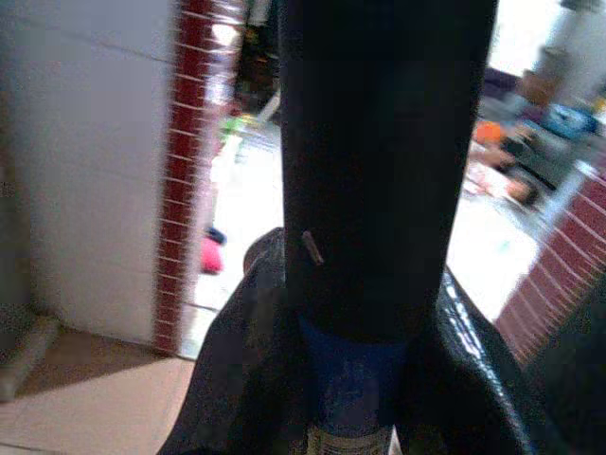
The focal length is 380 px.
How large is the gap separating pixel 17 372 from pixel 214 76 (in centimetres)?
73.1

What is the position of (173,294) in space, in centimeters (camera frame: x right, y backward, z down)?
(-28.5, -85.1, 15.8)

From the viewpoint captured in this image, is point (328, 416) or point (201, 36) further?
point (201, 36)

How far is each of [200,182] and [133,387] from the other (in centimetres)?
51.4

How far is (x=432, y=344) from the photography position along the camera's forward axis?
0.06 meters

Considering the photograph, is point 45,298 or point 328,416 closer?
point 328,416

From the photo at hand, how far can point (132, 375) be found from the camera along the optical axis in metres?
0.90

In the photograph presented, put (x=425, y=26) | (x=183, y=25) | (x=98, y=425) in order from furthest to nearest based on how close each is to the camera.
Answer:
(x=98, y=425) > (x=183, y=25) > (x=425, y=26)

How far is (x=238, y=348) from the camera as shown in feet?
0.19

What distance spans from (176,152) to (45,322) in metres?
0.56

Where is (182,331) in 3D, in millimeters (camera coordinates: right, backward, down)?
(-285, -911, 256)

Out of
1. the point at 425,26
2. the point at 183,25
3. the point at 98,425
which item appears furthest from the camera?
the point at 98,425

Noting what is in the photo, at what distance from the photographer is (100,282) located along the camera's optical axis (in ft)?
2.83

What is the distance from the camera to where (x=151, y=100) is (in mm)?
641

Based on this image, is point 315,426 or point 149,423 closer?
point 315,426

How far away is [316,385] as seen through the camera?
6.5cm

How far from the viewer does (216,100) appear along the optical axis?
0.71 meters

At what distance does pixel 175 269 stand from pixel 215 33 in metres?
0.47

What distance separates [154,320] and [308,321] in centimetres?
93.2

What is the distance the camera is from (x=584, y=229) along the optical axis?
85.3cm

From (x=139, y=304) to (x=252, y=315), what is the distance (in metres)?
0.92

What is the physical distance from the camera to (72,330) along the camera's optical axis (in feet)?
3.12

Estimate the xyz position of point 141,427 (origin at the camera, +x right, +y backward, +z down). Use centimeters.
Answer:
(-34.2, -81.6, 43.4)
